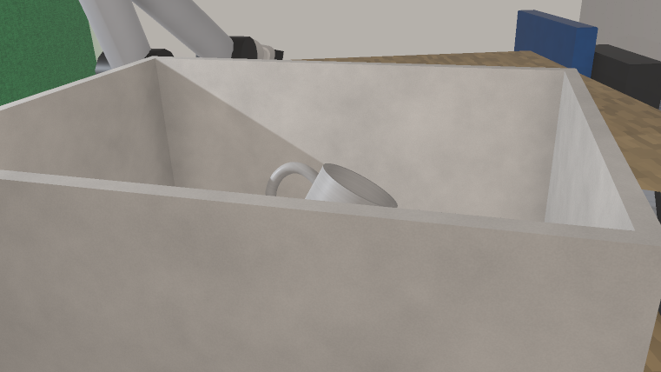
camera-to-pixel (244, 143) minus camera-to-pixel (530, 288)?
34.7 centimeters
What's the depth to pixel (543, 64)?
151.0 centimeters
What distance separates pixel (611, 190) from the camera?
24.5 centimeters
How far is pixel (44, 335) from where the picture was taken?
30.5 centimeters
